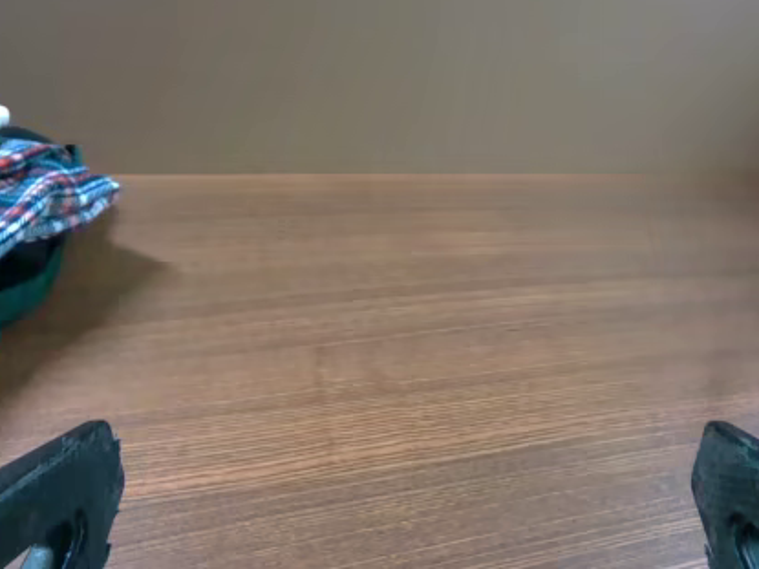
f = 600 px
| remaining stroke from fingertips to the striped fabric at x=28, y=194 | 25.3cm |
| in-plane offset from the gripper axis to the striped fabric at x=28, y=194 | 22.7cm to the left, 5.6cm down |
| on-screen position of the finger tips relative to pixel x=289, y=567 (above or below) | above |
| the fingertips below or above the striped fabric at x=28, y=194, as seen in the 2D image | below |
